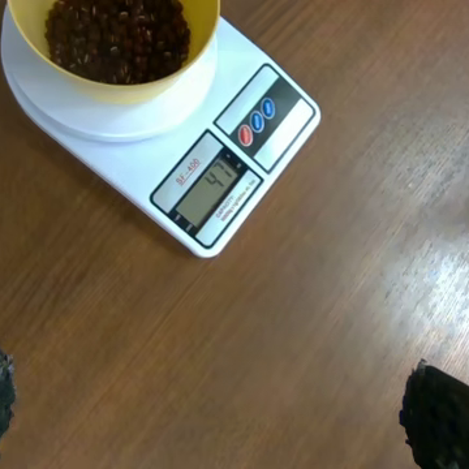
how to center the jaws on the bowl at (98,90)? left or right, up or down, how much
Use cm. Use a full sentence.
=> Centering the claw on the bowl at (98,90) means moving it 6.7 centimeters left and 4.0 centimeters up.
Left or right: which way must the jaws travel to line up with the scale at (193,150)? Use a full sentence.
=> Relative to my fingers, the scale at (193,150) is on my left.
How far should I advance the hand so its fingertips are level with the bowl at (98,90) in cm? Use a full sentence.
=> Measured along the approach axis, the fingertips are short of the bowl at (98,90) by 18.2 centimeters.
